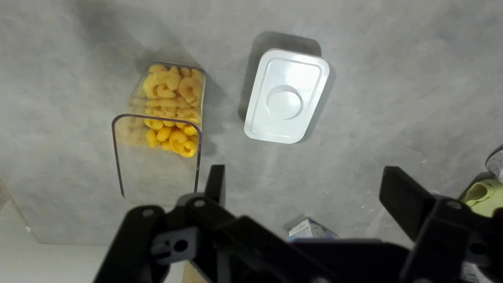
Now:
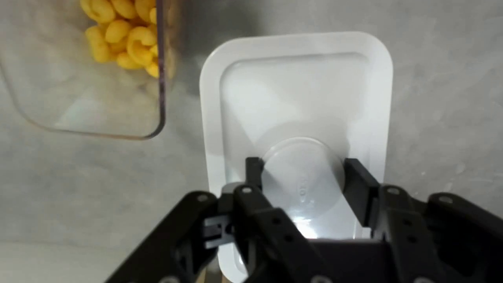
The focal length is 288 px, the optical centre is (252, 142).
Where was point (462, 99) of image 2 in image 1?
[388, 150]
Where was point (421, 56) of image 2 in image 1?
[354, 129]
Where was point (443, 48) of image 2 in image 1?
[368, 124]
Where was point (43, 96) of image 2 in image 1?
[115, 161]
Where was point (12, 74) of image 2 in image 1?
[97, 151]
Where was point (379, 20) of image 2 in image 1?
[323, 112]
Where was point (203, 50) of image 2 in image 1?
[214, 132]
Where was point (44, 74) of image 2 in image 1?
[116, 150]
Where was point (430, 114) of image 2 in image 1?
[368, 159]
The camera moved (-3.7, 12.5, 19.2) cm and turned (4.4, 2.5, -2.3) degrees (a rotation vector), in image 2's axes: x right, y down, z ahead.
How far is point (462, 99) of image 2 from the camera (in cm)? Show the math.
Match in image 1: (388, 150)
Lens distortion: small
Without the rotation = (388, 150) rotated by (-4.4, -2.5, 2.3) degrees = (373, 177)
Shift in x = 373 - 462 = -89 px
Pixels from centre = 373 - 252 = 121 px
Depth = (focal length * move right - pixels from centre * move ahead) / shift = (288 * (-3.7) - 121 * 19.2) / (-89) = (-1065.6 - 2323.2) / (-89) = -3388.8 / (-89) = 38.1 cm
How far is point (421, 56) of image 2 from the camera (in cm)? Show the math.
Match in image 1: (354, 129)
Lens distortion: small
Without the rotation = (354, 129) rotated by (-4.4, -2.5, 2.3) degrees = (340, 155)
Shift in y = 155 - 56 = 99 px
Pixels from centre = 155 - 142 = 13 px
Depth = (focal length * move down - pixels from centre * move ahead) / shift = (288 * 12.5 - 13 * 19.2) / 99 = (3600 - 249.6) / 99 = 3350.4 / 99 = 33.8 cm
